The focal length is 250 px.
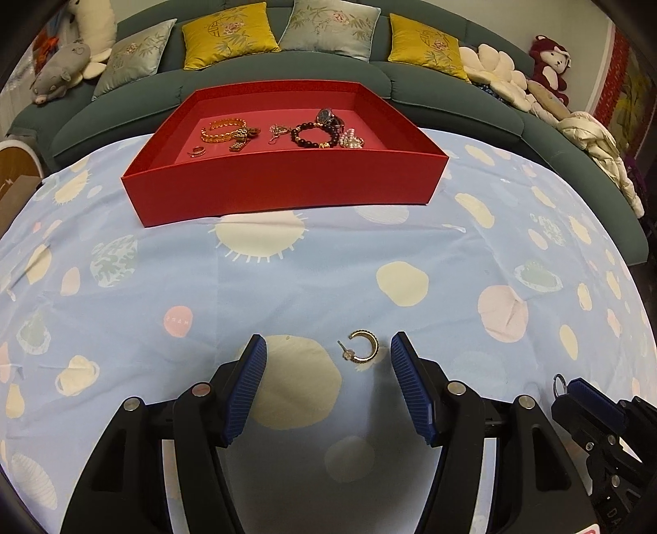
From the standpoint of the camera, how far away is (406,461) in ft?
0.314

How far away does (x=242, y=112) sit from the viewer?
0.976 feet

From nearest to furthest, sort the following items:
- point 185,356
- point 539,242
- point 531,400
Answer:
1. point 531,400
2. point 185,356
3. point 539,242

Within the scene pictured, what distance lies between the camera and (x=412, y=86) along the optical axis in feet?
2.222

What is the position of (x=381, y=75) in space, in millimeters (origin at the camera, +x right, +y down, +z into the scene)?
(179, -699, 673)

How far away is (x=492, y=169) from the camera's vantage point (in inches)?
11.19

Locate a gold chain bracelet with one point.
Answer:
(224, 130)

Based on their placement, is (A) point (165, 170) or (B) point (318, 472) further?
(A) point (165, 170)

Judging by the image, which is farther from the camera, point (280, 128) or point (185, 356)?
point (280, 128)

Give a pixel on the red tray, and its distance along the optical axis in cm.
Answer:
(283, 181), 16.1 cm

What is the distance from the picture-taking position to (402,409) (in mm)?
112

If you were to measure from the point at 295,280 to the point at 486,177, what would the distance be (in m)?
0.279

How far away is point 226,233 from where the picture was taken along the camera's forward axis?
0.515 ft

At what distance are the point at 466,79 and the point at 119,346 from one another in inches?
57.90

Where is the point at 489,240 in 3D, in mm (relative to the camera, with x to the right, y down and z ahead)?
(141, -32, 191)

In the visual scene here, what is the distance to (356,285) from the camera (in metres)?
0.151

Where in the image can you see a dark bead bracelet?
(314, 134)

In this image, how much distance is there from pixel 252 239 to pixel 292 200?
0.042 meters

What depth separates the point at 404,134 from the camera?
219 mm

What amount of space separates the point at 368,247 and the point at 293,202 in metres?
0.063

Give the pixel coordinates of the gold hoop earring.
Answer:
[362, 347]
